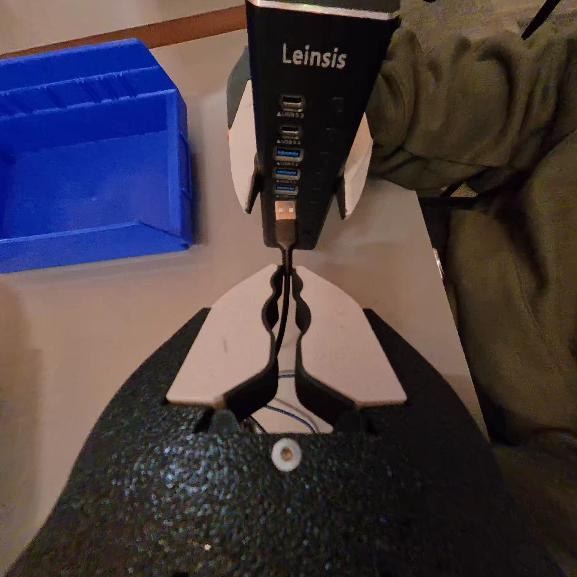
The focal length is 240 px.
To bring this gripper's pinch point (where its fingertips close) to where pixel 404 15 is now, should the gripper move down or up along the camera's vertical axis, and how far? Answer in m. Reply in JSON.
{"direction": "up", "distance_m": 1.397}

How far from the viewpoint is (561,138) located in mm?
242

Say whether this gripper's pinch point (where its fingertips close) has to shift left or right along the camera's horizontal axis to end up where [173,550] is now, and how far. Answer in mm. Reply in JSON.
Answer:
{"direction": "left", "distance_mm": 18}

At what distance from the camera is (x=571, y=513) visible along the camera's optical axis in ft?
0.632

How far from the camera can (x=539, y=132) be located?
0.837ft

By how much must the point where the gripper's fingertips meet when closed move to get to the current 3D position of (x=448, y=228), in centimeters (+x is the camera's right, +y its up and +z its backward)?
(21.7, 7.0, -18.5)

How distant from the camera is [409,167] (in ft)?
0.935

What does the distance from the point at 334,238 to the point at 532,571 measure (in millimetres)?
294

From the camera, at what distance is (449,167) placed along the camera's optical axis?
0.918 feet

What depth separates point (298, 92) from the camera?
0.100m

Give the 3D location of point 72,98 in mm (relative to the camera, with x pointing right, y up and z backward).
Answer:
(-268, 236, -300)

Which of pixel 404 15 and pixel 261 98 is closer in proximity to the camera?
pixel 261 98

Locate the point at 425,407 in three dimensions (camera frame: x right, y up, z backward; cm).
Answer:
(3.5, -3.0, -6.1)

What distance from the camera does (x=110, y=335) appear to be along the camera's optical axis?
0.305 meters

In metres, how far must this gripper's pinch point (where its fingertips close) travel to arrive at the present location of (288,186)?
0.054

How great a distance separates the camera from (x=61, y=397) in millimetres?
294

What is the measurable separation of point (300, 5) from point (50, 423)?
1.433 feet

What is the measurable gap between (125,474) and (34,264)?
0.391 metres

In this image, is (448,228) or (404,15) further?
(404,15)

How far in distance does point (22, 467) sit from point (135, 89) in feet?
1.539

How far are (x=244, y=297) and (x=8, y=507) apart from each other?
0.422 metres

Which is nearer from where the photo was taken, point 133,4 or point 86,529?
point 86,529

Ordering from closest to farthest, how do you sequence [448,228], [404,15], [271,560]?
[271,560], [448,228], [404,15]

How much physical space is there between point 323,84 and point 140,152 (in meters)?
0.359

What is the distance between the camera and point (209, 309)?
9.4cm

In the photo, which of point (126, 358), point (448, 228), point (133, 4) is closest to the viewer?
point (126, 358)

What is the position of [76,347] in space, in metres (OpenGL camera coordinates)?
(-0.266, -0.074, -0.304)
